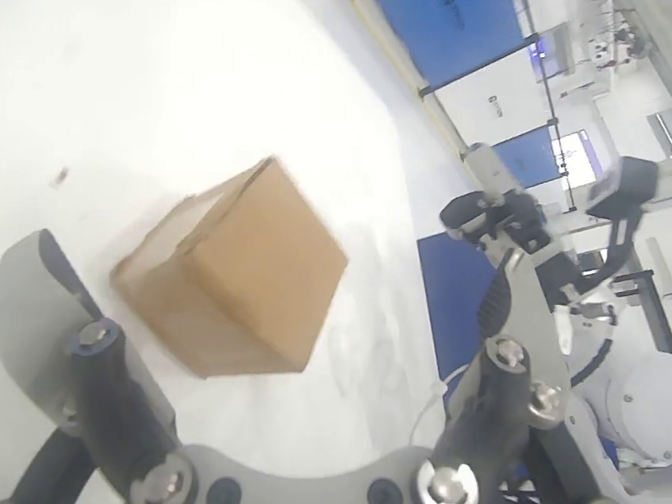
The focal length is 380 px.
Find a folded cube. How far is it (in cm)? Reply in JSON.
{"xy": [237, 275], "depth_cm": 16.0}
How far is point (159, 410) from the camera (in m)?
0.074
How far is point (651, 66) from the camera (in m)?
5.460
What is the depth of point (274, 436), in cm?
25.8
